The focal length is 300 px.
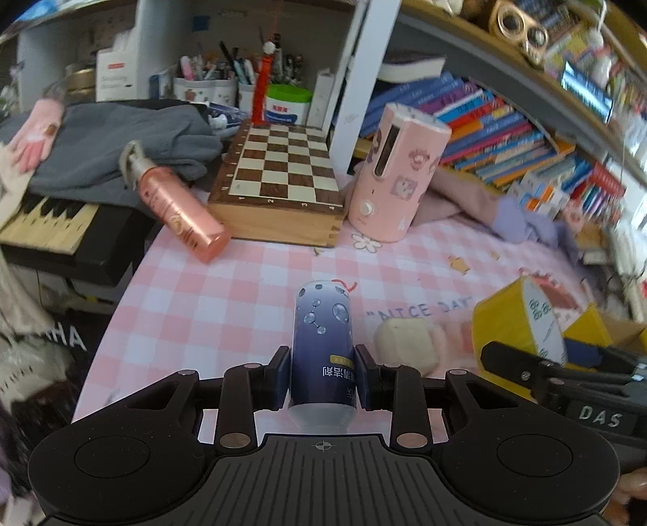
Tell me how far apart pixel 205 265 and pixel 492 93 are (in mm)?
589

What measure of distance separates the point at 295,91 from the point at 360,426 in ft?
1.734

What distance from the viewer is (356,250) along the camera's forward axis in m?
0.354

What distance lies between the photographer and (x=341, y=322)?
0.469 ft

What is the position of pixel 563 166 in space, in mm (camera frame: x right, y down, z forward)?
(573, -272, 519)

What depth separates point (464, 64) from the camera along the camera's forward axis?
50.1cm

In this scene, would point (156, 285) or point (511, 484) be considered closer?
point (511, 484)

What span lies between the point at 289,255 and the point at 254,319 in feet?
0.297

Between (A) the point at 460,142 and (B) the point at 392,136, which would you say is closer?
(B) the point at 392,136

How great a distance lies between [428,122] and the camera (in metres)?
0.283

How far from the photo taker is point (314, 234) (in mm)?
324

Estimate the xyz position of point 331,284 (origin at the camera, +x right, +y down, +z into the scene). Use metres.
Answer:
(0.004, 0.003, 0.156)

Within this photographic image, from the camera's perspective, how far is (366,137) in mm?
526

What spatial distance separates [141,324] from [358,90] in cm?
41.5

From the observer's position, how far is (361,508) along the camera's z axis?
0.042 metres

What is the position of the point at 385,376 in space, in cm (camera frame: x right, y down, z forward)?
(2.2, 3.5, 10.4)

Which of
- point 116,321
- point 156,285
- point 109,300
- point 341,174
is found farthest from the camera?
point 109,300

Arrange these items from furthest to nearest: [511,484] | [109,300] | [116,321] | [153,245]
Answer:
[109,300] > [153,245] > [116,321] > [511,484]

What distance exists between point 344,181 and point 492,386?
0.405 meters

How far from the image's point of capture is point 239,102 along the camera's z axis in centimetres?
54.5

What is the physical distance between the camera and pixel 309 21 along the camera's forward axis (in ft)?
1.598

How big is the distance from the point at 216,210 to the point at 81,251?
15.8 centimetres

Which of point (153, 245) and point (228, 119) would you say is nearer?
point (153, 245)
